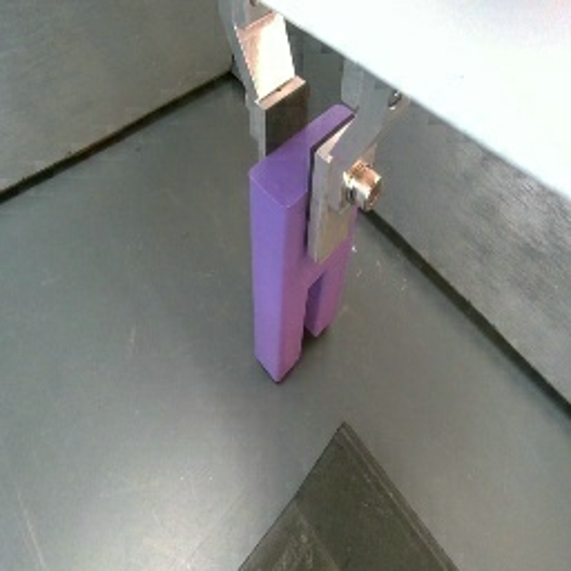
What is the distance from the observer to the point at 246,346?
21.6 cm

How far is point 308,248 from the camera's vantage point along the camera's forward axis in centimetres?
15.0

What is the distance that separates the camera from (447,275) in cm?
23.5

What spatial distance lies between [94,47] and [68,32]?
0.018 meters

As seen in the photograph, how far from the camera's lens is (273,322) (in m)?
0.181

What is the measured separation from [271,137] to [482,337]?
178mm

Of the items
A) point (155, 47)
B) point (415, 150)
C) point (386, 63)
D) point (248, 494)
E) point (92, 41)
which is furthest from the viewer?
point (155, 47)

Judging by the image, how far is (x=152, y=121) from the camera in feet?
1.001

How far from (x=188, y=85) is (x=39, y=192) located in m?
0.139

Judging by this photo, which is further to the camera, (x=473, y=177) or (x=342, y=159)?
(x=473, y=177)

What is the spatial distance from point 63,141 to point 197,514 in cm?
22.8

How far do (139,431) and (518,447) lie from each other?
214 mm

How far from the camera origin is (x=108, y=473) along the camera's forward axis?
0.178 meters

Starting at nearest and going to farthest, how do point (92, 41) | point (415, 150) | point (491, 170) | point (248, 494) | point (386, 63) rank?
point (386, 63), point (248, 494), point (491, 170), point (415, 150), point (92, 41)

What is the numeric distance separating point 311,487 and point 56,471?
12.9 centimetres

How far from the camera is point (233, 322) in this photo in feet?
0.729

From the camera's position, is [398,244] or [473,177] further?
[398,244]

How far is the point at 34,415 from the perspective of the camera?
0.617 feet

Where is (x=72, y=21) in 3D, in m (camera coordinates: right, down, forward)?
(-0.155, -0.151, 0.261)

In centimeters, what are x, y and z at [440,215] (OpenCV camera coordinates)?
(11.1, -3.7, 23.8)

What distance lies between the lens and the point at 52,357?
0.203 metres

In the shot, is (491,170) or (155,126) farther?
(155,126)

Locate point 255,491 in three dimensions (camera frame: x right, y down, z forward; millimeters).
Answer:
(-12, 79, 179)
